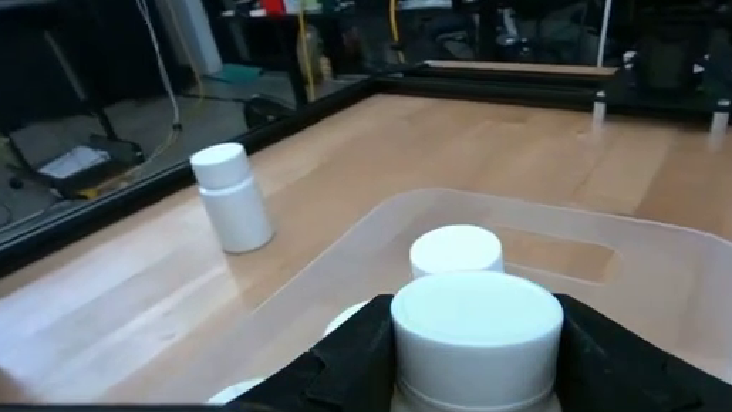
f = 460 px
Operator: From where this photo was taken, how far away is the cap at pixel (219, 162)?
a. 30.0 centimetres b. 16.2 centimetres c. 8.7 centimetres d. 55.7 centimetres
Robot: a
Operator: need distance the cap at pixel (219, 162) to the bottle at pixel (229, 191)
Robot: 2.0 centimetres
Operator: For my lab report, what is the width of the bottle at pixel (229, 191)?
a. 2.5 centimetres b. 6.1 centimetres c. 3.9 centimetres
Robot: c
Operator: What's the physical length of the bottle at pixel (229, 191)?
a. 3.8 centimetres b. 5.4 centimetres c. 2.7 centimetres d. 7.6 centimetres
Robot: d
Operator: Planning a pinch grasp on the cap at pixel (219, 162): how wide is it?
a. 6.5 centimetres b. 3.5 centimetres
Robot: b
